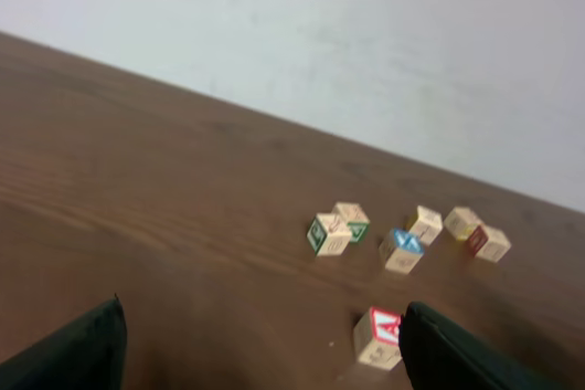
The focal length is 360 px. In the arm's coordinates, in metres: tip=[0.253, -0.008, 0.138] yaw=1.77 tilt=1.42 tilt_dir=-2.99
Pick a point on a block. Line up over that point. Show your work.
Block: at (375, 334)
Going straight down, the gripper lands: below the picture
Error right in the picture ~ 0.125 m
Error up in the picture ~ 0.096 m
Picture right, in the arm's axes = (cos(yaw), sin(yaw)) = (cos(1.77), sin(1.77)) = (-0.198, 0.980)
Picture up, in the arm's axes = (-sin(yaw), cos(yaw)) = (-0.980, -0.198)
Move = error right * picture right + error up * picture up = 0.125 * (-0.198, 0.980) + 0.096 * (-0.980, -0.198) = (-0.119, 0.103) m
Goal = tip + move = (0.253, -0.008) + (-0.119, 0.103) = (0.134, 0.095) m
Distance to move = sqrt((-0.119)**2 + 0.103**2) = 0.157 m
Already lined up (within 0.02 m)? 0.157 >= 0.02, so no
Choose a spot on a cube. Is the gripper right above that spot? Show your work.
Cube: at (348, 210)
Going straight down, the gripper lands: below the picture
Error right in the picture ~ 0.133 m
Error up in the picture ~ 0.243 m
Picture right, in the arm's axes = (cos(yaw), sin(yaw)) = (cos(1.77), sin(1.77)) = (-0.198, 0.980)
Picture up, in the arm's axes = (-sin(yaw), cos(yaw)) = (-0.980, -0.198)
Move = error right * picture right + error up * picture up = 0.133 * (-0.198, 0.980) + 0.243 * (-0.980, -0.198) = (-0.264, 0.082) m
Goal = tip + move = (0.253, -0.008) + (-0.264, 0.082) = (-0.011, 0.074) m
Distance to move = sqrt((-0.264)**2 + 0.082**2) = 0.276 m
Lined up (within 0.02 m)? 0.276 >= 0.02, so no
